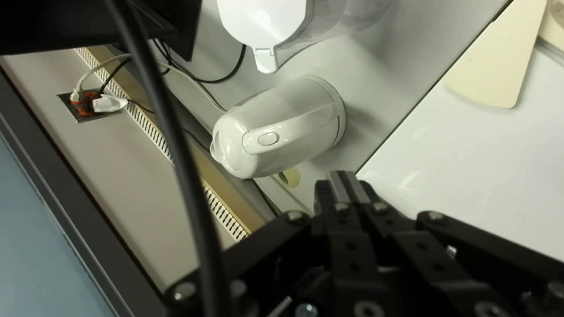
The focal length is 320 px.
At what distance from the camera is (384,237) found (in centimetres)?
10.9

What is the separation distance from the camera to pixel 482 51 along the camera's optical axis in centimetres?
32.6

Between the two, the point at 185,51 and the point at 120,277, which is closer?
the point at 120,277

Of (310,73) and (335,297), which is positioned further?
(310,73)

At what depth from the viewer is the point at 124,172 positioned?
794mm

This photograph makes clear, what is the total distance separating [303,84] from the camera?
582 mm

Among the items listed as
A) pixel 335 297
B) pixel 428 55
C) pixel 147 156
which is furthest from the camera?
pixel 147 156

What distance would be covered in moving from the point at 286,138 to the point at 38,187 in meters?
0.60

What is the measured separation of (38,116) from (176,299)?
958mm

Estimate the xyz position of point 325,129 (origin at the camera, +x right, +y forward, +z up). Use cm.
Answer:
(7.3, 54.7, 5.2)

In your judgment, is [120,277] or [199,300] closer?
[199,300]

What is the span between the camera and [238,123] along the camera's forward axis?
0.49m

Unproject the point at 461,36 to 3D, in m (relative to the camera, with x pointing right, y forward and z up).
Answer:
(0.249, 0.449, 0.171)

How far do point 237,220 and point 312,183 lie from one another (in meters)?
0.19

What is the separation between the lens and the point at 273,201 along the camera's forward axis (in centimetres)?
82.2

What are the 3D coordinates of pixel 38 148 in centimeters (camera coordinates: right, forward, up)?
(-56.7, 75.2, 2.6)

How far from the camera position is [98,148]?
81.6 centimetres

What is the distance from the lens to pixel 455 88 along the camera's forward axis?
1.168ft

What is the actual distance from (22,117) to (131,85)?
27.6 cm

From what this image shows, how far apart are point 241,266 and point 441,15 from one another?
495 millimetres

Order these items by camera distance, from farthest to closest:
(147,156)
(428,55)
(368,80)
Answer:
1. (147,156)
2. (368,80)
3. (428,55)

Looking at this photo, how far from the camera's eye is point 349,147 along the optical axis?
633mm

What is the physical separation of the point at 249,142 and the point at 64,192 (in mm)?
493
